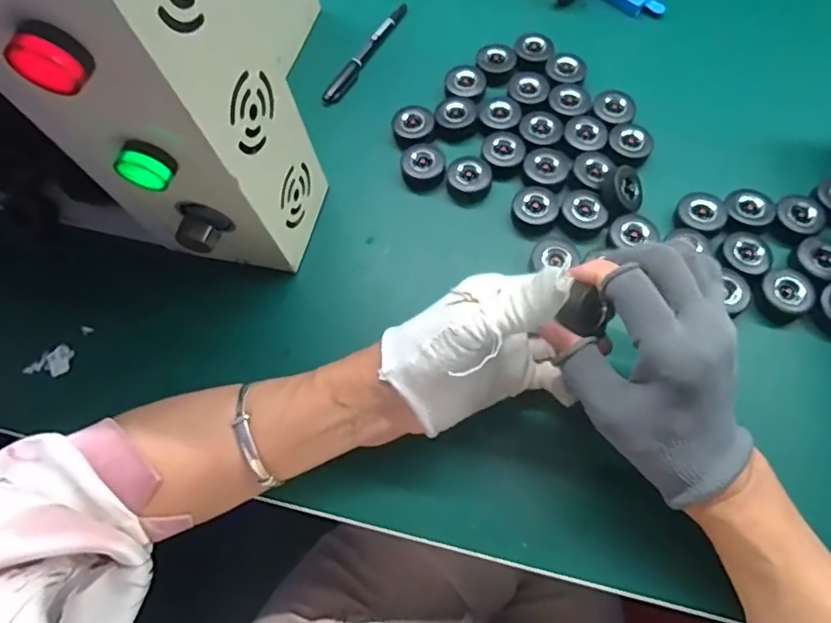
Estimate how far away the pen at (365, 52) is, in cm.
52.6
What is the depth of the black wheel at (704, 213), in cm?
43.7
